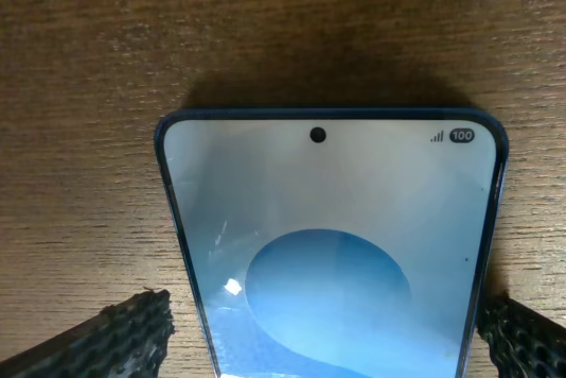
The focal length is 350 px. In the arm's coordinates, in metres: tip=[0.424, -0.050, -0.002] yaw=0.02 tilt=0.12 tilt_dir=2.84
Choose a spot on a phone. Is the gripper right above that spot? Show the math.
Phone: at (335, 201)
Where the gripper would land: (331, 313)
Error right in the picture ≈ 0.001 m
Error up in the picture ≈ 0.036 m
Picture right, in the arm's axes = (cos(yaw), sin(yaw)) = (cos(0.02), sin(0.02)) = (1.000, 0.020)
Picture up, in the arm's axes = (-sin(yaw), cos(yaw)) = (-0.020, 1.000)
Move = error right × picture right + error up × picture up = 0.001 × (1.000, 0.020) + 0.036 × (-0.020, 1.000) = (0.000, 0.036) m
Goal = tip + move = (0.424, -0.050) + (0.000, 0.036) = (0.424, -0.014) m
Length of the move = √(0.000² + 0.036²) = 0.036 m
Lined up (within 0.02 m)? 0.036 ≥ 0.02, so no
